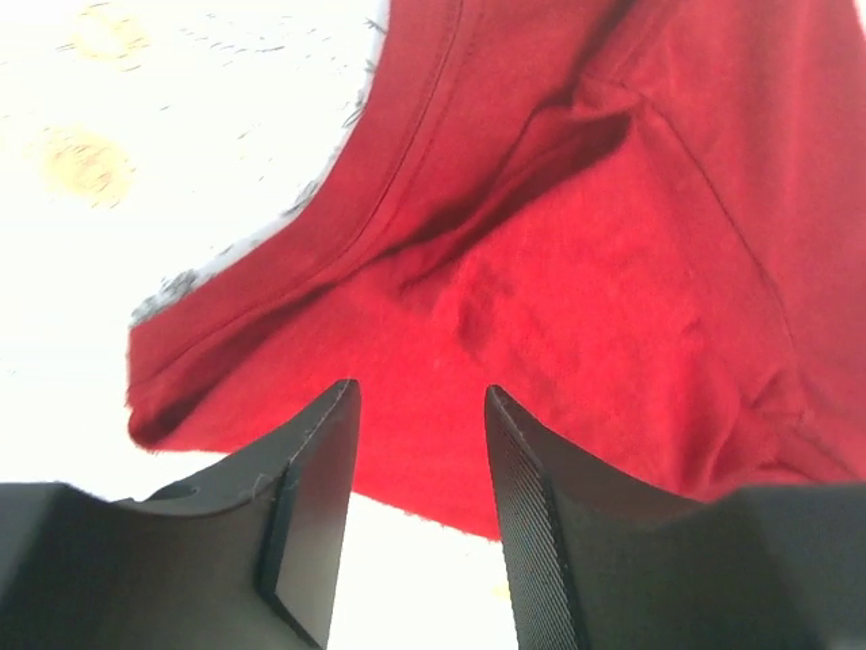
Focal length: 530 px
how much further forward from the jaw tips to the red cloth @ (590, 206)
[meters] ~0.065 meters
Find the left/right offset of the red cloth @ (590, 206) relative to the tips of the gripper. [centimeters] right: 5.8 centimeters
